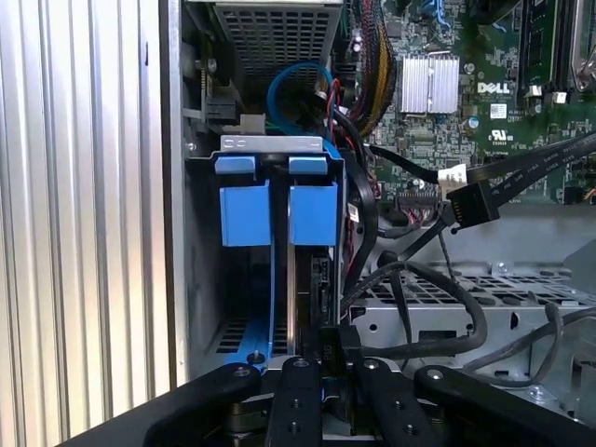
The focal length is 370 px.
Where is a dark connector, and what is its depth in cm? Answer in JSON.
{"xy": [472, 205], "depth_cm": 12.4}
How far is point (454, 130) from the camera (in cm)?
29.2
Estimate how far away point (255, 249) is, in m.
0.30
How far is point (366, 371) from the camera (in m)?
0.11
